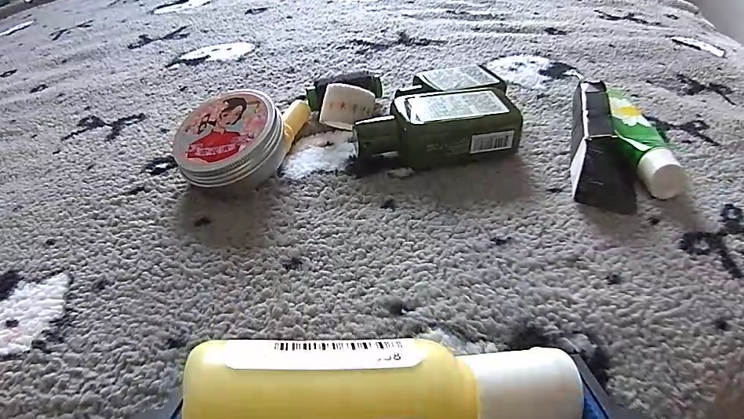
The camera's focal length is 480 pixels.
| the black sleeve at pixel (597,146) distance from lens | 0.257 m. |
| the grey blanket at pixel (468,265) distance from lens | 0.222 m. |
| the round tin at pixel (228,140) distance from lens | 0.250 m. |
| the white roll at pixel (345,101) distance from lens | 0.290 m. |
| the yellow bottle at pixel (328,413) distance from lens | 0.081 m. |
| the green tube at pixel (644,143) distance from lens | 0.277 m. |
